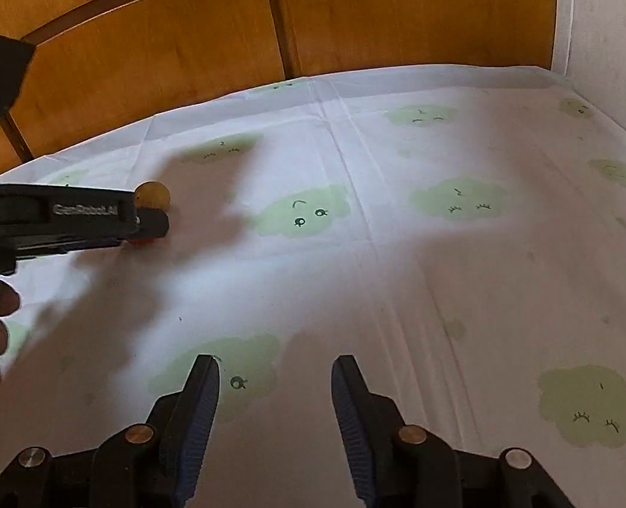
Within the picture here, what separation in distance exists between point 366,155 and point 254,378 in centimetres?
18.8

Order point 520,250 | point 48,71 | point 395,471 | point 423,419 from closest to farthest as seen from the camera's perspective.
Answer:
point 395,471
point 423,419
point 520,250
point 48,71

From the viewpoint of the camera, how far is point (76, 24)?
0.29 meters

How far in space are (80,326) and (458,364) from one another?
215 millimetres

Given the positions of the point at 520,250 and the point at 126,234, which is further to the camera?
the point at 520,250

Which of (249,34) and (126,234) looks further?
(249,34)

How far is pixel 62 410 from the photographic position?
152mm

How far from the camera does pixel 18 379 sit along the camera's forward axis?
0.541 feet

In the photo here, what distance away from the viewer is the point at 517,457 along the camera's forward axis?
6.8 cm

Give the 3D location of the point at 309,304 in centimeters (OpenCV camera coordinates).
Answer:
(-0.2, 2.6, 18.9)

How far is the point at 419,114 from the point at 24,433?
0.39m

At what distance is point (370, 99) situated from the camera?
34.1 centimetres

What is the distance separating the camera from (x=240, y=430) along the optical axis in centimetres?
14.5

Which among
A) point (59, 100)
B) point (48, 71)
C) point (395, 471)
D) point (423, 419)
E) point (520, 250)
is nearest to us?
point (395, 471)

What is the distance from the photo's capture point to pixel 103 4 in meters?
0.29

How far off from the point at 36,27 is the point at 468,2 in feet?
1.70

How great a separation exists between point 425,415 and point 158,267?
178mm

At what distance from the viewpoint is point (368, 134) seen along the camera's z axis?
29.7 centimetres

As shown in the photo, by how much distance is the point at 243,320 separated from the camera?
0.19 meters

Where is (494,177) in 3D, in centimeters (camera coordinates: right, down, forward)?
(13.6, -5.7, 24.6)

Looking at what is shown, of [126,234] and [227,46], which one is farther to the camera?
[227,46]

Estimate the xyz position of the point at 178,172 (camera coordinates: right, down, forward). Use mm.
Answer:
(-113, -71, 291)

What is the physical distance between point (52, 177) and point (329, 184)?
1.026 ft
